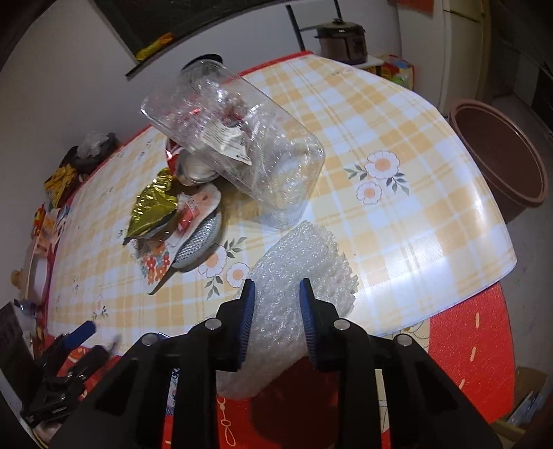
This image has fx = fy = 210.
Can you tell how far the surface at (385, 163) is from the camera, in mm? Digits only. 200
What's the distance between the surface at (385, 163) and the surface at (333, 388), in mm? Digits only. 224
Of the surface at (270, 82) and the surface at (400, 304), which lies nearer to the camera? surface at (400, 304)
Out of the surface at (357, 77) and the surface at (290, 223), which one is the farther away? surface at (357, 77)
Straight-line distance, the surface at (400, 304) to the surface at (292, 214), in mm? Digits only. 135
